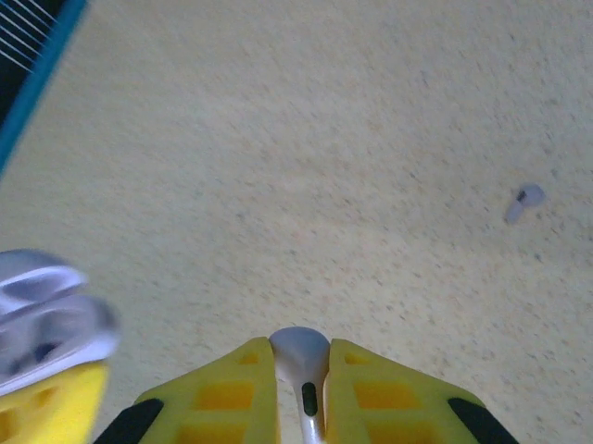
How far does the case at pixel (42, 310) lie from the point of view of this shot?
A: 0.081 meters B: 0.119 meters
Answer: B
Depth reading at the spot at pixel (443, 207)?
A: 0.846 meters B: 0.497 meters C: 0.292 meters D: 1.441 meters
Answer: C
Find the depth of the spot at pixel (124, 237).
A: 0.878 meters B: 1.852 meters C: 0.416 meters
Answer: C
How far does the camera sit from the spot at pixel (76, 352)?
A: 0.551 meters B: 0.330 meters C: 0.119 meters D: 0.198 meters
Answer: C
